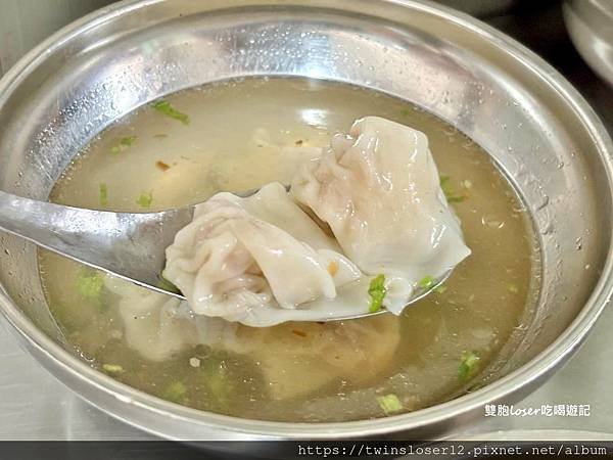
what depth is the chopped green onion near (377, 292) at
The camera is 317mm from the chopped green onion near (377, 292).
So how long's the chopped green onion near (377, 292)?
close to 10mm
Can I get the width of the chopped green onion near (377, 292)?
roughly 5mm
